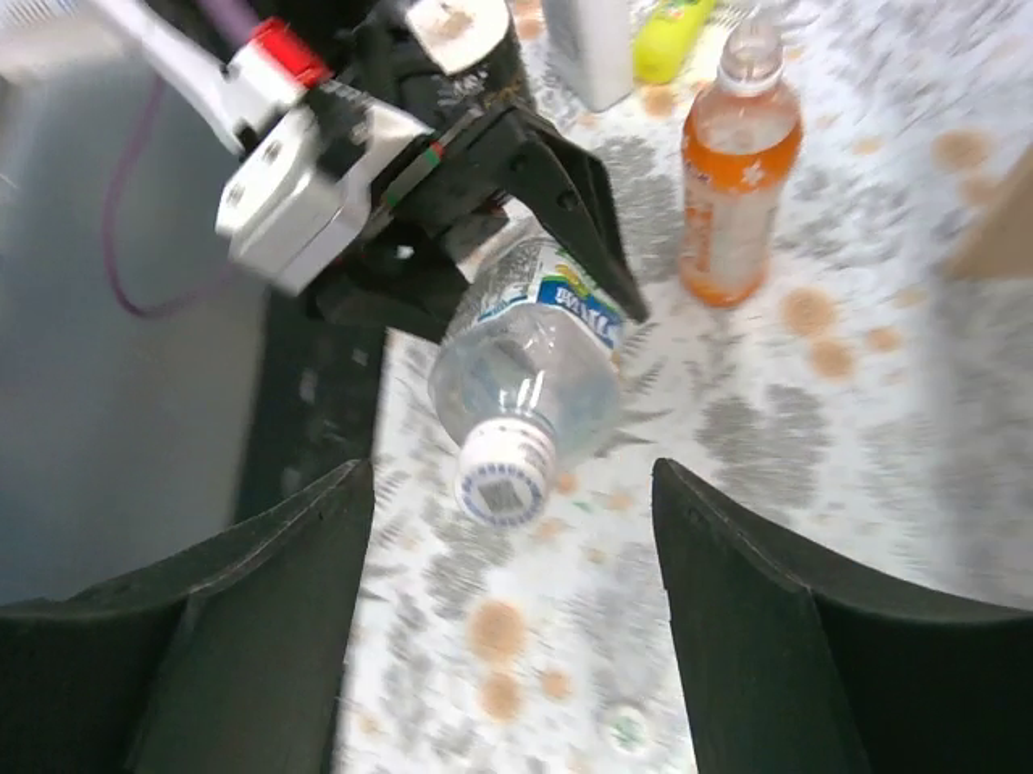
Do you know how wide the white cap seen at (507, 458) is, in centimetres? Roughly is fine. 3 centimetres
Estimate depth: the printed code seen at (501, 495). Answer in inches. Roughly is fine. 7 inches
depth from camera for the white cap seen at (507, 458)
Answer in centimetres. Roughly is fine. 19 centimetres
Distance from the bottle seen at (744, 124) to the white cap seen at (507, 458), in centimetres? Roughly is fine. 24 centimetres
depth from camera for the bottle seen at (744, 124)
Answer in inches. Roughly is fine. 13 inches
